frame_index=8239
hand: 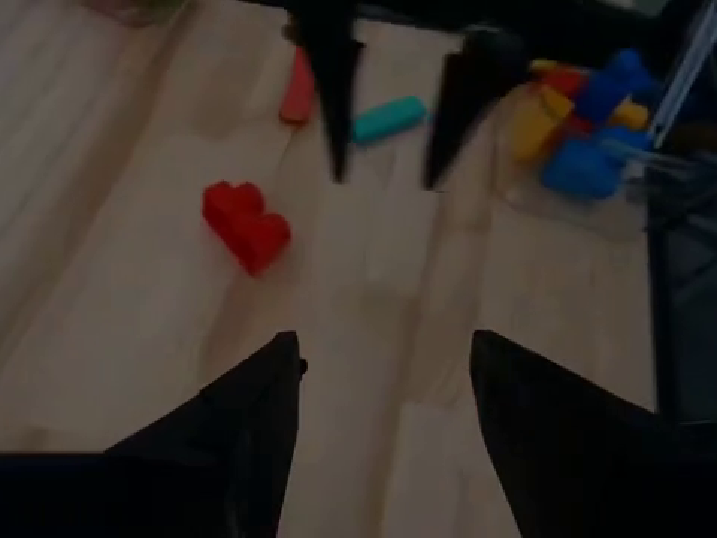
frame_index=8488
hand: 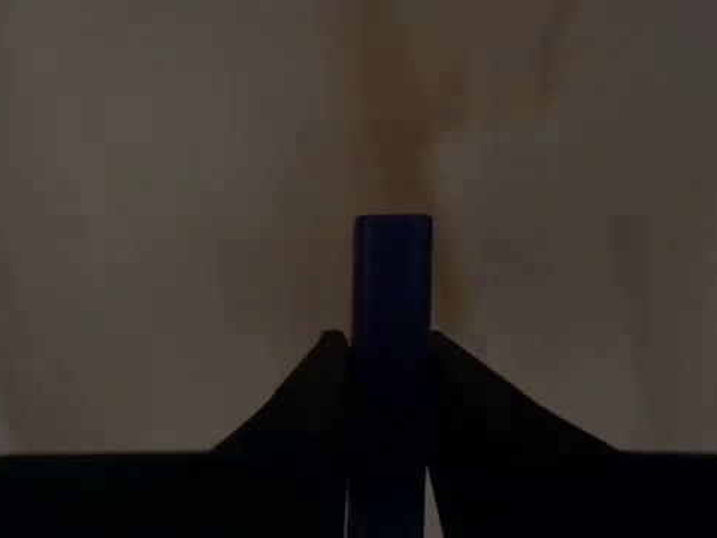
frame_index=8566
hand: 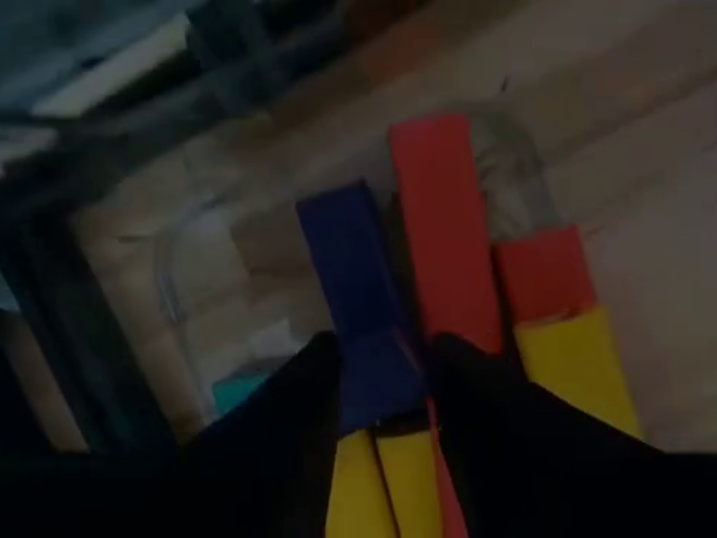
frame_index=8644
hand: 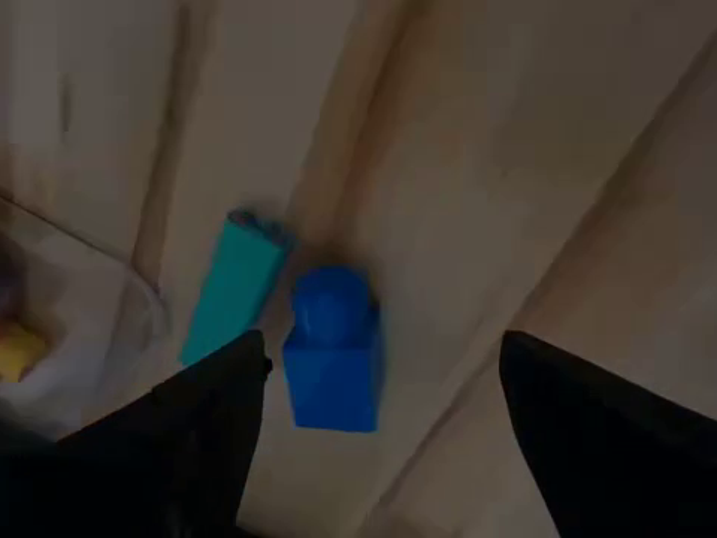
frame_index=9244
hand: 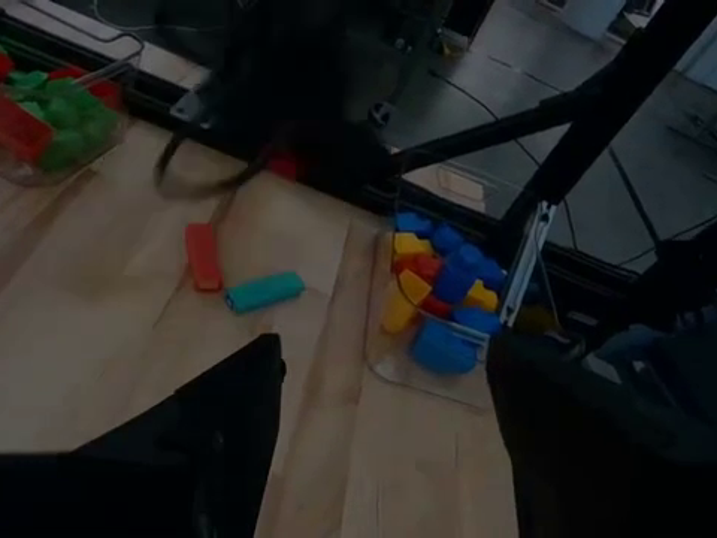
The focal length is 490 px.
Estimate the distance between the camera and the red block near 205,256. The depth is 45.3 cm.
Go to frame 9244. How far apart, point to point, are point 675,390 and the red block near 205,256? The distance is about 118.1 cm.
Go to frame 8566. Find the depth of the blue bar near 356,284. Its depth is about 15.4 cm.
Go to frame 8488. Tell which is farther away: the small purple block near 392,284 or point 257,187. I think point 257,187.
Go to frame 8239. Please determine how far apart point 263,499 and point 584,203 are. It comes to 44.5 cm.
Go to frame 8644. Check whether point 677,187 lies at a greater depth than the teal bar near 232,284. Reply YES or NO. NO
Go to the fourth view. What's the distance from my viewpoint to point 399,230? It's about 17.5 cm away.
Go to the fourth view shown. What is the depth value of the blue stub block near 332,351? Roughly 17.1 cm.
